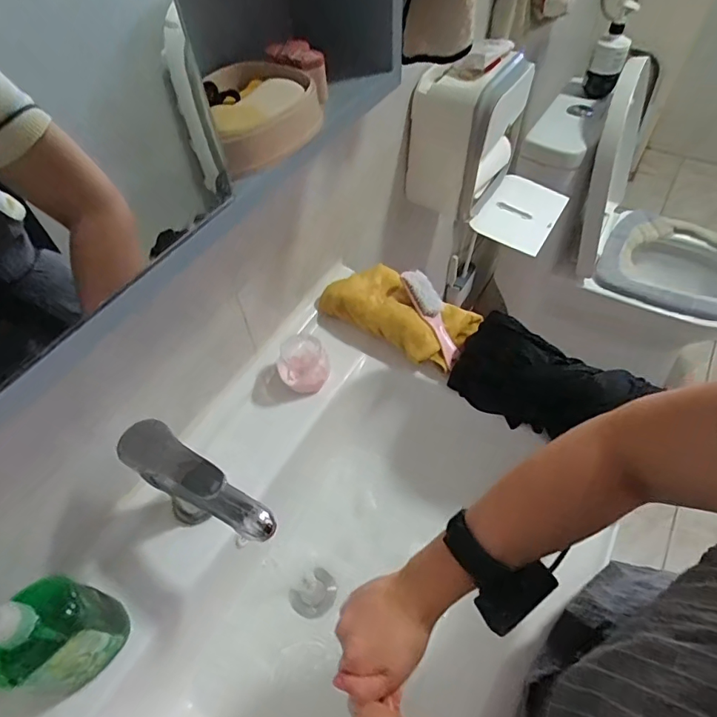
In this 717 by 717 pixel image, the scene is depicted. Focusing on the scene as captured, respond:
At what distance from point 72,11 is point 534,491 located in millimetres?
1574

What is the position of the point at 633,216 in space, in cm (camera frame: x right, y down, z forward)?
(74.2, -38.2, 129.9)

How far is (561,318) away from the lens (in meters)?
1.368

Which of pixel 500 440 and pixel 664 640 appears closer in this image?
pixel 664 640

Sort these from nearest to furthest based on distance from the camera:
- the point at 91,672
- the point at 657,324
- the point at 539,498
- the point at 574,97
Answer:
the point at 539,498
the point at 91,672
the point at 574,97
the point at 657,324

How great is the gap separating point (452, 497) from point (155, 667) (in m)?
0.387

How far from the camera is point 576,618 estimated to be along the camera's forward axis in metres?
0.397

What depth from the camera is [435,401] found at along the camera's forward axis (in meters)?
0.622

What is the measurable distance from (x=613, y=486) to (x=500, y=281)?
107.8 cm

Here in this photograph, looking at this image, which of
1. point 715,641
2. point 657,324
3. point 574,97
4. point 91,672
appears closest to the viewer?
point 715,641

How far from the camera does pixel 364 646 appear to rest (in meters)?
0.391

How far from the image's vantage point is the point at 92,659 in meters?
0.429

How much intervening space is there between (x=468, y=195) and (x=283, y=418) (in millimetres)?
496

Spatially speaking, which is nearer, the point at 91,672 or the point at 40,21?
the point at 91,672

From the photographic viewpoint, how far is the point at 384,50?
0.435m

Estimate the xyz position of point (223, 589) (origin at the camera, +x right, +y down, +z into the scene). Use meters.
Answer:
(-0.163, 0.279, 0.581)

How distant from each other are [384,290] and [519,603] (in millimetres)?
428

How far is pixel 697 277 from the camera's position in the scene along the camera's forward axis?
4.248ft

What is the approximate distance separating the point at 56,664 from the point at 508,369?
1.724ft

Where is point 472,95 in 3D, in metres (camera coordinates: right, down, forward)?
(0.168, -0.386, 0.707)

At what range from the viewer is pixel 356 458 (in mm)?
655

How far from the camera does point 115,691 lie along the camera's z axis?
0.483m

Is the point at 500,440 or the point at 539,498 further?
the point at 500,440
